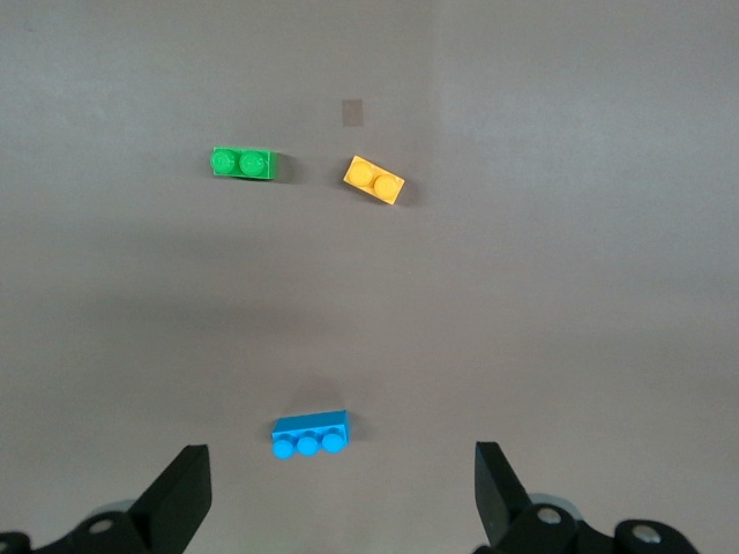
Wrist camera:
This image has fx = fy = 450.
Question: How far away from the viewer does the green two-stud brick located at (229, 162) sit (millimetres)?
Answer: 484 millimetres.

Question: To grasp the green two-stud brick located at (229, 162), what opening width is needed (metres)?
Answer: 0.030 metres.

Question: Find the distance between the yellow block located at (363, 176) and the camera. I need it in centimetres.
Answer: 49.2 centimetres.

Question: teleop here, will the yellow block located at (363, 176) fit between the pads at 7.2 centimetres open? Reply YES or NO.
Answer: YES.

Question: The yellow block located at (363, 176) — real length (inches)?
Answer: 2.4 inches.

